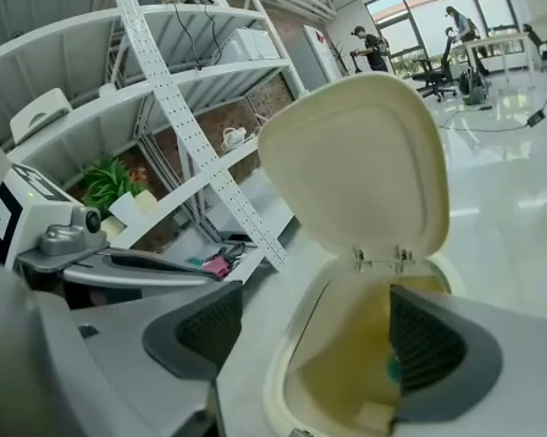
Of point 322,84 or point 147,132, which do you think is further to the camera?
point 322,84

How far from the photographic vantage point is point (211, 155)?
2.416 ft

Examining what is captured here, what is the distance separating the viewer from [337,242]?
0.265 m

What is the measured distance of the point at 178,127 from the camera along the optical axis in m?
0.640

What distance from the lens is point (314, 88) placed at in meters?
1.775

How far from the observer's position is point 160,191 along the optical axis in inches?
44.89

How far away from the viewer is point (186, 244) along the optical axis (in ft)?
4.141

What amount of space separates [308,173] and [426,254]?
0.182m

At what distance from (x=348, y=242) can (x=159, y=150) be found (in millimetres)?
1278

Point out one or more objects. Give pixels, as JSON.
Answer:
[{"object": "green scrap", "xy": [393, 369]}]

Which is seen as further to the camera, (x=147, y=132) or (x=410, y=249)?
(x=147, y=132)

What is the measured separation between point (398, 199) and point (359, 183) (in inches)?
1.79

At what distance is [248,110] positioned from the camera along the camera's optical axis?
162.8 centimetres

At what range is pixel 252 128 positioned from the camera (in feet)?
5.470

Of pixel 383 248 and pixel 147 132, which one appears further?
pixel 147 132

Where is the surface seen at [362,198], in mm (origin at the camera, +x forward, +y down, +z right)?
(187, -21, 97)

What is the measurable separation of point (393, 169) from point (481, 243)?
0.679 metres

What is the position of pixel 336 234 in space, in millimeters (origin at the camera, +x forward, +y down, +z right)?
(258, 25, 90)
